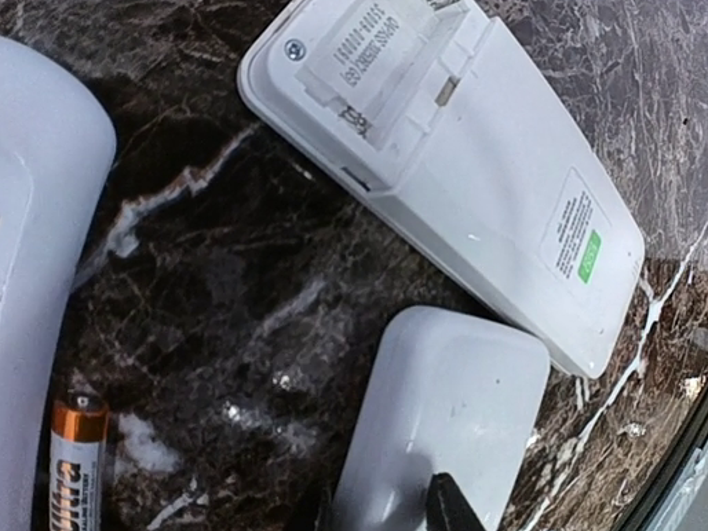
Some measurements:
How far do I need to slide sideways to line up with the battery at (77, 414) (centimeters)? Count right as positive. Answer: -5.0
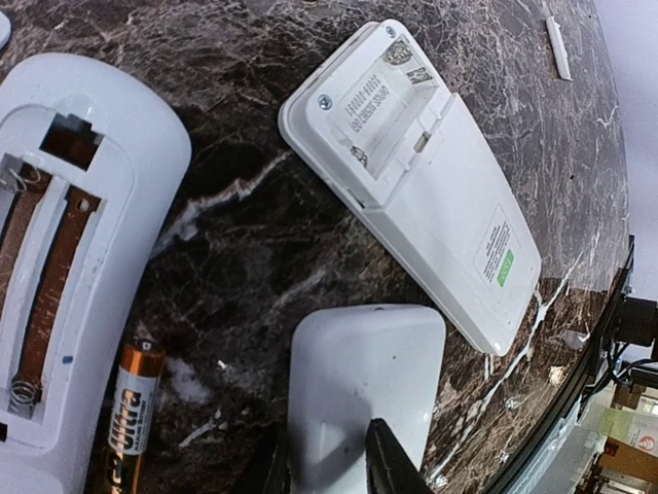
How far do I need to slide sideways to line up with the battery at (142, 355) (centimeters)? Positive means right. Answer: -4.1
